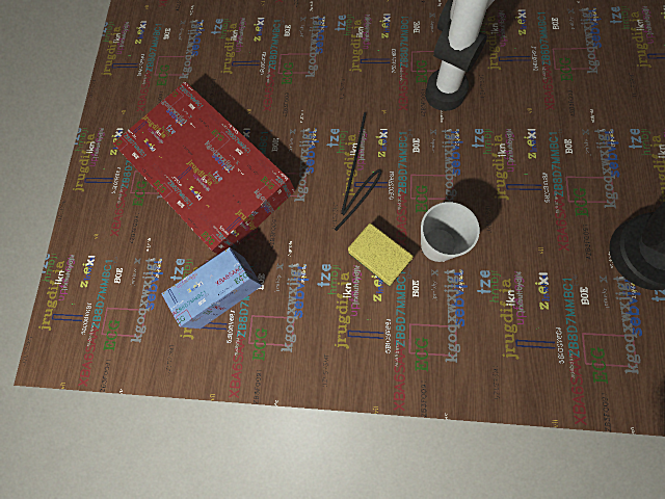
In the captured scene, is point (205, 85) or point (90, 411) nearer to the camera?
point (205, 85)

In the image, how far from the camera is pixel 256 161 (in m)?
0.662

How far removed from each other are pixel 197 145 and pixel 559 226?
0.658m

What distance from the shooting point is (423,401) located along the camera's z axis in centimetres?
59.3

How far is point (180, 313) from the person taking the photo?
0.587 meters

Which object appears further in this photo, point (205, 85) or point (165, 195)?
point (205, 85)

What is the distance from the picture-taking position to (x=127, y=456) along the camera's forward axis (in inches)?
50.93

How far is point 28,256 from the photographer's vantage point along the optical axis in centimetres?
152.2

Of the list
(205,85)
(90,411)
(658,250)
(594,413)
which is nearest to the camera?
(658,250)

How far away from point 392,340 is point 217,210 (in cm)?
37.2

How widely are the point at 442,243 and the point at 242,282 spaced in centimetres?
34.5

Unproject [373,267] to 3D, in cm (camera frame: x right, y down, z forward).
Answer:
(6.8, 3.0, 62.1)

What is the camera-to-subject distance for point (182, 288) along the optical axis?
597 mm

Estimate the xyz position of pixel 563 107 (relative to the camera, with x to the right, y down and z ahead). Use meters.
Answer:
(0.433, -0.266, 0.697)

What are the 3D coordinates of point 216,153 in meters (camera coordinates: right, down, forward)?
(-0.210, -0.174, 0.674)

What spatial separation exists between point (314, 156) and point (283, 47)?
0.268m

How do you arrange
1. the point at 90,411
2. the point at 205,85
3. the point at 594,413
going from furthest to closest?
the point at 90,411 > the point at 205,85 > the point at 594,413

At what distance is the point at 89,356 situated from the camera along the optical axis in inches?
26.00

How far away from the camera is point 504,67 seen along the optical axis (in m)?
0.729

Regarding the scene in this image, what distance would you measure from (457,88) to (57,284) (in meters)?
0.830

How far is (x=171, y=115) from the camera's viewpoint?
2.305ft

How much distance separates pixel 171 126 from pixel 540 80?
70.8cm

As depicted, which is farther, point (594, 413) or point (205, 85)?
point (205, 85)
